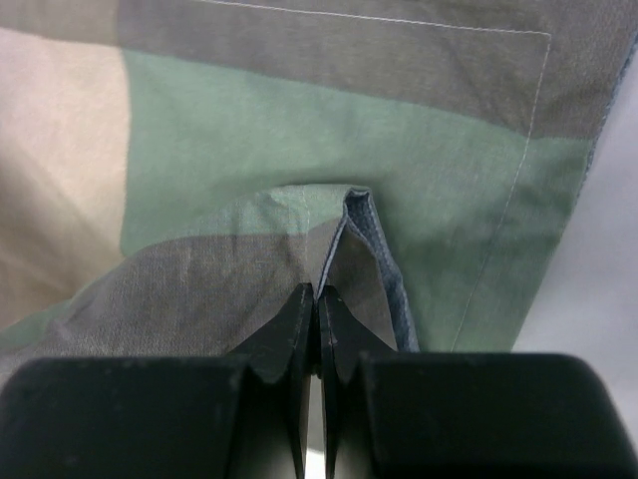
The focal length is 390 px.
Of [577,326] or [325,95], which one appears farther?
[325,95]

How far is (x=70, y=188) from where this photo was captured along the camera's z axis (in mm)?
257

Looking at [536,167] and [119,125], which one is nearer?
[536,167]

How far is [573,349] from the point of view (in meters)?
0.145

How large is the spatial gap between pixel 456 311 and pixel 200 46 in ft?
0.553

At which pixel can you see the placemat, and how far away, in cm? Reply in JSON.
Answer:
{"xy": [300, 140], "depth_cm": 17.6}

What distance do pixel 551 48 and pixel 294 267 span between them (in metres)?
0.124

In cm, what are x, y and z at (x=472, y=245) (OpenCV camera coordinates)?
(6.3, 0.3, 15.8)

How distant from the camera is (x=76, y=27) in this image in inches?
8.64

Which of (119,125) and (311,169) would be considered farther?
(119,125)

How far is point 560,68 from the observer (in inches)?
5.02

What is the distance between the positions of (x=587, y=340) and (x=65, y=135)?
0.974 feet

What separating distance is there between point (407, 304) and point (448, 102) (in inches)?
3.32

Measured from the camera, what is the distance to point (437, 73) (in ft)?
0.480

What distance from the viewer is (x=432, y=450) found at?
3.0cm

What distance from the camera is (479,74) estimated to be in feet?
0.460

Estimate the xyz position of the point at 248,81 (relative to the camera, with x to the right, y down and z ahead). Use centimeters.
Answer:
(-3.1, -7.2, 18.0)

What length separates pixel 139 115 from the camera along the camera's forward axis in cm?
21.3
